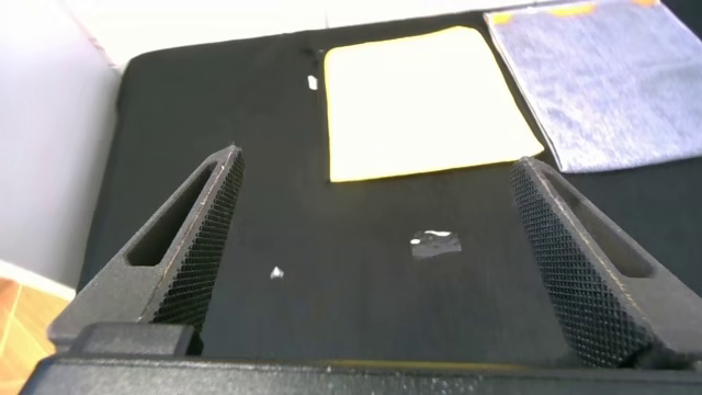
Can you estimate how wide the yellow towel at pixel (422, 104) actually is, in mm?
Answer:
288 millimeters
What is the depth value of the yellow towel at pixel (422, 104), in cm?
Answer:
54.8 centimeters
